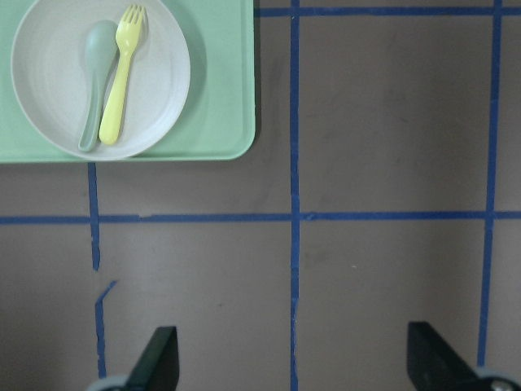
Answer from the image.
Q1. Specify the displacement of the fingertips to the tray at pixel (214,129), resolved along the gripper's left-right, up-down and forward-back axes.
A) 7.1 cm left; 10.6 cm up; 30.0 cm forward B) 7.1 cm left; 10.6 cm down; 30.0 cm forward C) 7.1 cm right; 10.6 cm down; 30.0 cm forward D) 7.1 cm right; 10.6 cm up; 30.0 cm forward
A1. A

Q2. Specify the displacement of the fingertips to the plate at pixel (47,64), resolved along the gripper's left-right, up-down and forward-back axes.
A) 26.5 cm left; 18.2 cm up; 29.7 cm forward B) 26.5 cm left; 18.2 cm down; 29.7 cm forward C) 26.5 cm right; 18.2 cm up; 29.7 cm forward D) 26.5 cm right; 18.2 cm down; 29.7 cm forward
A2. A

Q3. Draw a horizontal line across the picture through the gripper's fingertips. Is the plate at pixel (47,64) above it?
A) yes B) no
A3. A

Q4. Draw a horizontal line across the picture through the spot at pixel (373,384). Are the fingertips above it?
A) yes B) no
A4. A

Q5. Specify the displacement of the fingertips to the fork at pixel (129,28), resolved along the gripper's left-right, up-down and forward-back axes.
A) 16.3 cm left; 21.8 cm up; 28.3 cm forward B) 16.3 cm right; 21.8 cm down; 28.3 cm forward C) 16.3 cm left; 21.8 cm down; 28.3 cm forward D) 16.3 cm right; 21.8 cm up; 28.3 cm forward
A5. A

